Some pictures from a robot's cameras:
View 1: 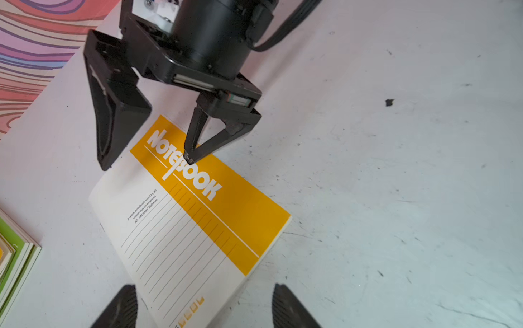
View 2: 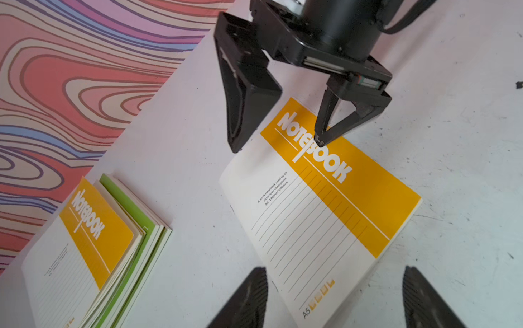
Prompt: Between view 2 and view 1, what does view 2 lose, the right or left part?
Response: right

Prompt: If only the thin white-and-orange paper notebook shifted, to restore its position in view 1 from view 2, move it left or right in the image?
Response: left

